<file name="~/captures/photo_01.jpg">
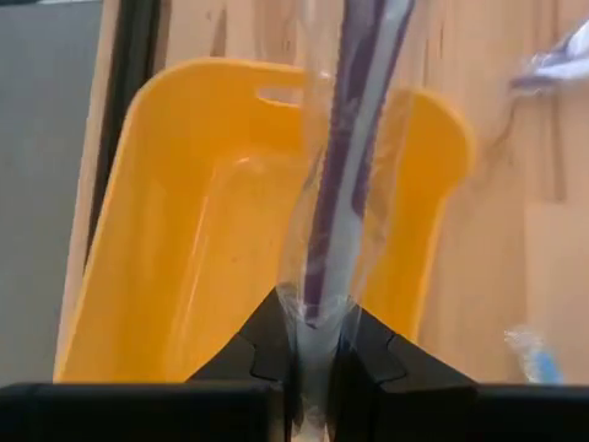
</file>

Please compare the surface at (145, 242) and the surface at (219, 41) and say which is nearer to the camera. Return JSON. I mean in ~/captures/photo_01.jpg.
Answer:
{"result": "surface at (145, 242)"}
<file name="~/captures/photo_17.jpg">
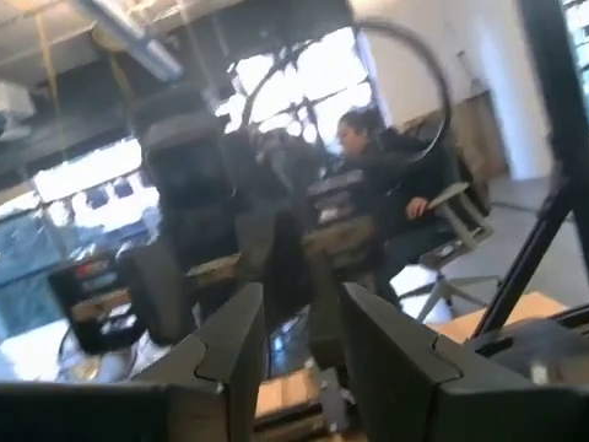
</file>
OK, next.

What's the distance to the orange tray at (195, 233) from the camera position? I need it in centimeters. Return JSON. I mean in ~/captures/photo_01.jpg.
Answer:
{"result_cm": 23.8}
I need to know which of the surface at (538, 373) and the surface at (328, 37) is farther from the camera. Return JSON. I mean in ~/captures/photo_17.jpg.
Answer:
{"result": "surface at (328, 37)"}
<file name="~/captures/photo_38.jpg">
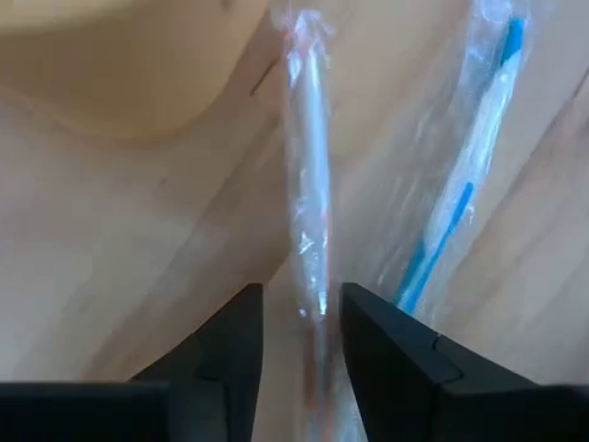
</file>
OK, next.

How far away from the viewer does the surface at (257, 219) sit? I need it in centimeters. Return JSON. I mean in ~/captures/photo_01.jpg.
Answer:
{"result_cm": 23.7}
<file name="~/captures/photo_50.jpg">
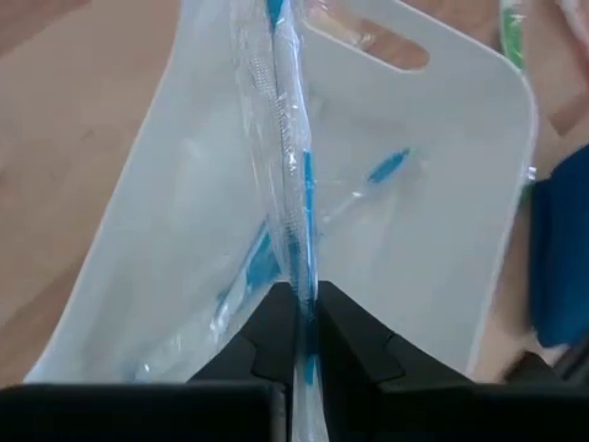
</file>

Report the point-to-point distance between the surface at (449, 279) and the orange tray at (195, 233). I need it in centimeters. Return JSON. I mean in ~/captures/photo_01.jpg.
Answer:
{"result_cm": 14.8}
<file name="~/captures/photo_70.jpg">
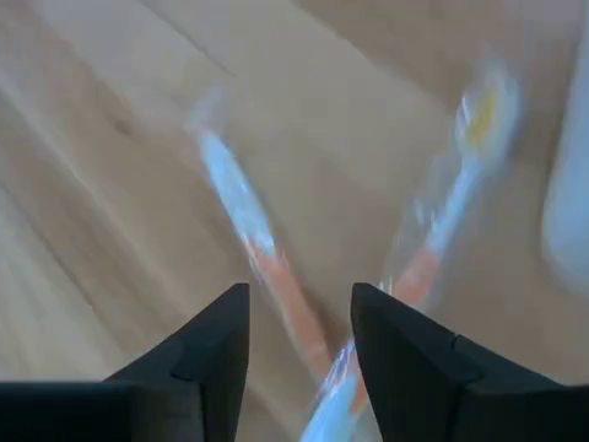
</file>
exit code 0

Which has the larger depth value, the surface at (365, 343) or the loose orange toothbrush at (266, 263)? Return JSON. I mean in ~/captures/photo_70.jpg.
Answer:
{"result": "loose orange toothbrush at (266, 263)"}
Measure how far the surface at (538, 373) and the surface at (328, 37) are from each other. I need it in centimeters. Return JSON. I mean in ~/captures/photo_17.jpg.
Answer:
{"result_cm": 421.8}
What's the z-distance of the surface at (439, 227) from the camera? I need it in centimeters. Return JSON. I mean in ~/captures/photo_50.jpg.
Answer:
{"result_cm": 24.0}
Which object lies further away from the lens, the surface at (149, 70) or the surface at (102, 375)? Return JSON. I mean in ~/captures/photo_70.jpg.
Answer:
{"result": "surface at (149, 70)"}
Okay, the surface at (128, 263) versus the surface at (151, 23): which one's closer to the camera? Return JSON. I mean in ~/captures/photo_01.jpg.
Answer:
{"result": "surface at (128, 263)"}
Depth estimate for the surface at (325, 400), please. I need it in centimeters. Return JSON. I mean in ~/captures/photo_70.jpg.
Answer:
{"result_cm": 13.6}
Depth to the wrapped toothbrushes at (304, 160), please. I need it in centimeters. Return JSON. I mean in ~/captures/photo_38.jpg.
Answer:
{"result_cm": 12.1}
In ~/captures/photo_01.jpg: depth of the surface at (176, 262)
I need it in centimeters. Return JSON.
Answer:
{"result_cm": 22.6}
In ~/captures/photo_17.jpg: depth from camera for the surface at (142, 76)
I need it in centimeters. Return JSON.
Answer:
{"result_cm": 413.0}
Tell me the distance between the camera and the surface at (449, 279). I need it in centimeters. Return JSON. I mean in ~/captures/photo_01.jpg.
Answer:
{"result_cm": 22.2}
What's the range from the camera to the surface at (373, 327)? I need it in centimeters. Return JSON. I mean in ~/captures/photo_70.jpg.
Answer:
{"result_cm": 9.0}
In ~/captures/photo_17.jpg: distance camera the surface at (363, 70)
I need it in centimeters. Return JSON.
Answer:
{"result_cm": 433.9}
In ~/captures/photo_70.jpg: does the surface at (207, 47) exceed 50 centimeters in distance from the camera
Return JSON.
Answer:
{"result": false}
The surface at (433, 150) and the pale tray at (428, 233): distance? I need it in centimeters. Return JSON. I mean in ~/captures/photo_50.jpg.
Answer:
{"result_cm": 4.8}
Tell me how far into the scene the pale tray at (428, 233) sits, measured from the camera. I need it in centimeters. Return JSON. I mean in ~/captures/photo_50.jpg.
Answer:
{"result_cm": 23.8}
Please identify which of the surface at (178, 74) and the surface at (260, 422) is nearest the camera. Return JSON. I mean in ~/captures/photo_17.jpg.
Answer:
{"result": "surface at (260, 422)"}
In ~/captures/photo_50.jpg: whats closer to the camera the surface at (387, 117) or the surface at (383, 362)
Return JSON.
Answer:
{"result": "surface at (383, 362)"}
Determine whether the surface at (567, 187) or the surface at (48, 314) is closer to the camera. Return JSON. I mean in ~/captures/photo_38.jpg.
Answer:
{"result": "surface at (48, 314)"}
